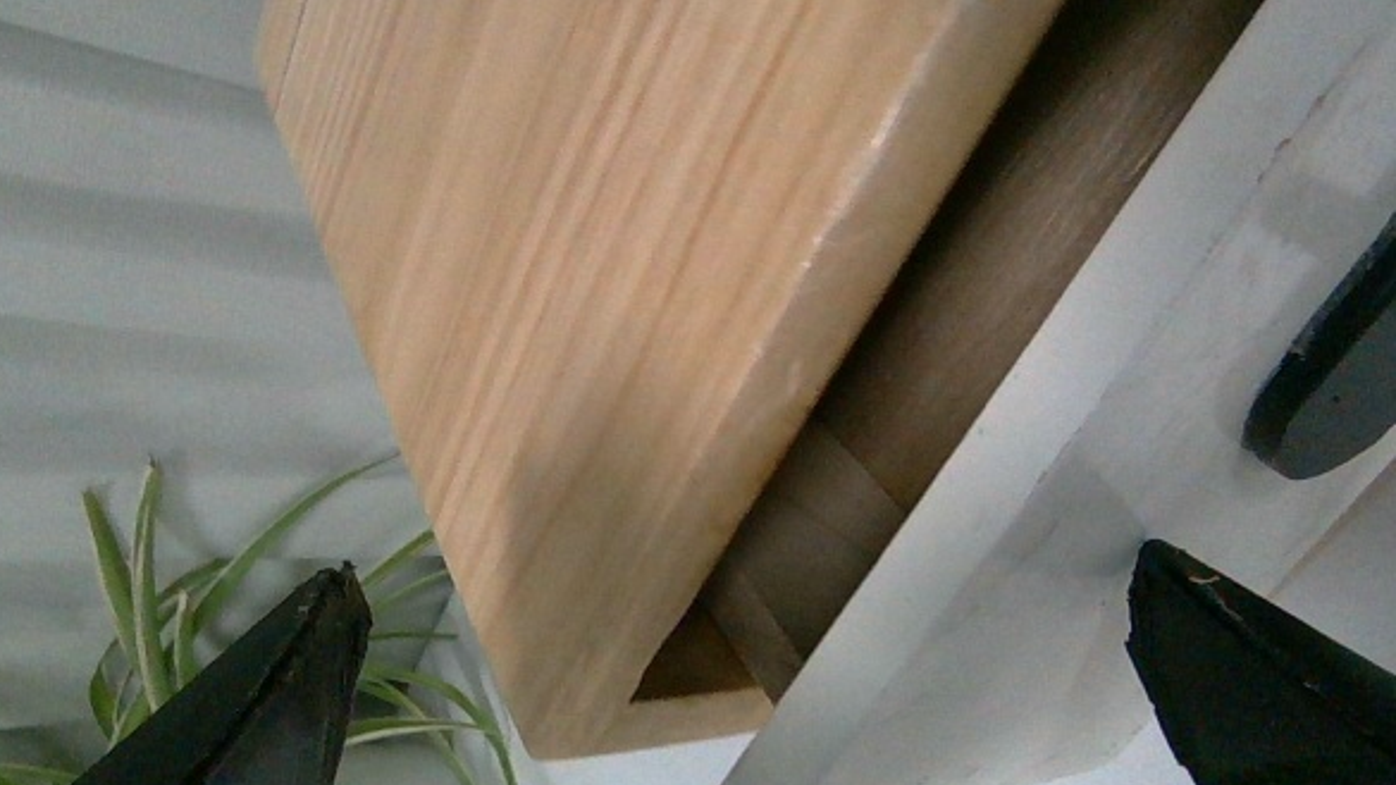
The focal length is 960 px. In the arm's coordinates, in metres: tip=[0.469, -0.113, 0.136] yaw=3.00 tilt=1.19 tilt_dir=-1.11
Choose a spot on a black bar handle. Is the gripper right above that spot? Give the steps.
Black bar handle: at (1330, 375)
Spot straight below the gripper: (716, 552)
Offset right in the image: about 0.047 m
Offset up in the image: about 0.016 m
Image right, in the arm's axes = (cos(yaw), sin(yaw)) = (cos(3.00), sin(3.00)) = (-0.990, 0.141)
Image up, in the arm's axes = (-sin(yaw), cos(yaw)) = (-0.141, -0.990)
Move = offset right * image right + offset up * image up = 0.047 * (-0.990, 0.141) + 0.016 * (-0.141, -0.990) = (-0.049, -0.009) m
Goal = tip + move = (0.469, -0.113) + (-0.049, -0.009) = (0.420, -0.122) m
Length of the move = sqrt((-0.049)^2 + (-0.009)^2) = 0.050 m
Lined up (within 0.02 m)? 0.050 >= 0.02, so no
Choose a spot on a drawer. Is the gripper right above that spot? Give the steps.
Drawer: at (1015, 557)
Spot straight below the gripper: (716, 552)
Offset right in the image: about 0.027 m
Offset up in the image: about -0.002 m
Image right, in the arm's axes = (cos(yaw), sin(yaw)) = (cos(3.00), sin(3.00)) = (-0.990, 0.141)
Image up, in the arm's axes = (-sin(yaw), cos(yaw)) = (-0.141, -0.990)
Move = offset right * image right + offset up * image up = 0.027 * (-0.990, 0.141) + (-0.002) * (-0.141, -0.990) = (-0.026, 0.006) m
Goal = tip + move = (0.469, -0.113) + (-0.026, 0.006) = (0.443, -0.107) m
Length of the move = sqrt((-0.026)^2 + 0.006^2) = 0.027 m
Lined up (within 0.02 m)? 0.027 >= 0.02, so no
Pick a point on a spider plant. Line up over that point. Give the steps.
Spider plant: at (182, 602)
Spot straight below the gripper: (716, 552)
Offset right in the image: about -0.433 m
Offset up in the image: about 0.024 m, ignoring height (the point only appears below the landing spot because of the viewpoint)
Image right, in the arm's axes = (cos(yaw), sin(yaw)) = (cos(3.00), sin(3.00)) = (-0.990, 0.141)
Image up, in the arm's axes = (-sin(yaw), cos(yaw)) = (-0.141, -0.990)
Move = offset right * image right + offset up * image up = -0.433 * (-0.990, 0.141) + 0.024 * (-0.141, -0.990) = (0.425, -0.085) m
Goal = tip + move = (0.469, -0.113) + (0.425, -0.085) = (0.894, -0.198) m
Length of the move = sqrt(0.425^2 + (-0.085)^2) = 0.433 m
Lined up to begin with (within 0.02 m)? 0.433 >= 0.02, so no
